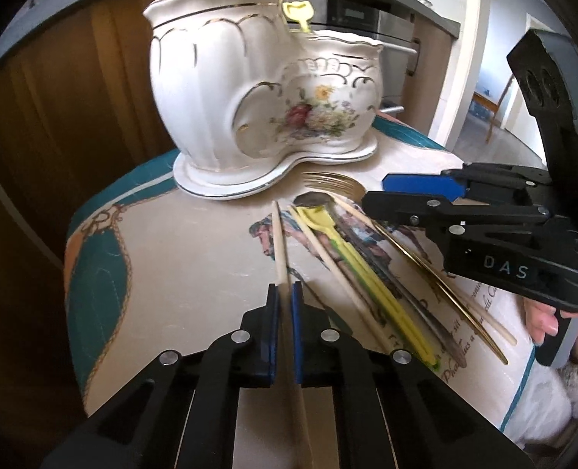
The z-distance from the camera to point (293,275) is 13.9 centimeters.
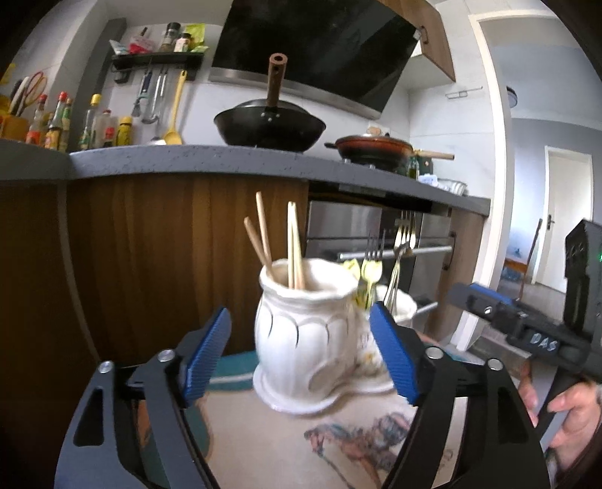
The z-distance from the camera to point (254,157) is 35.1 centimeters.
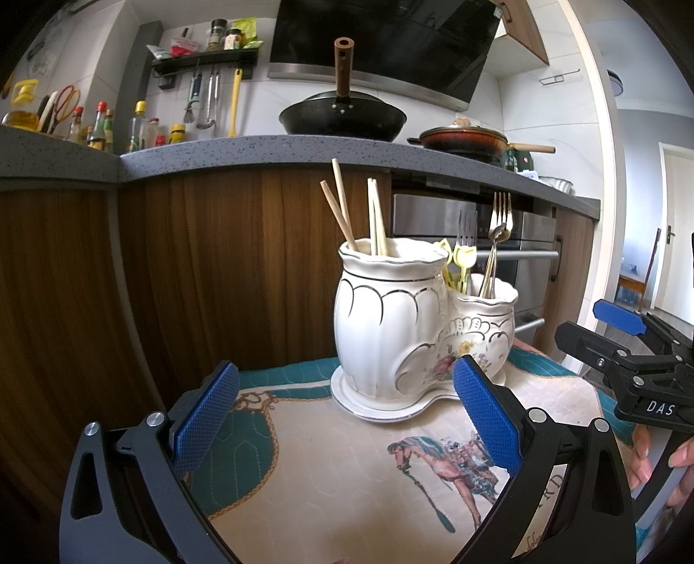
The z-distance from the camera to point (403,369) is 18.6 centimeters.
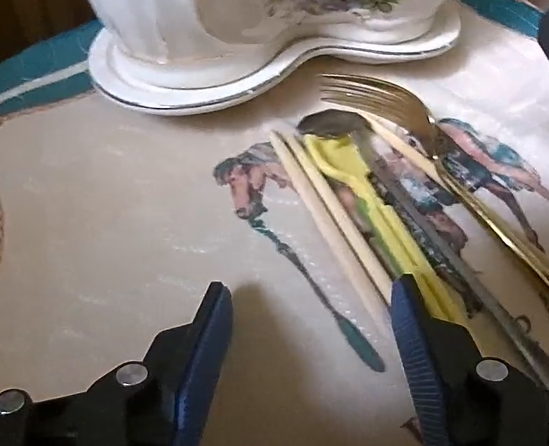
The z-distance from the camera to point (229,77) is 16.0 centimeters.
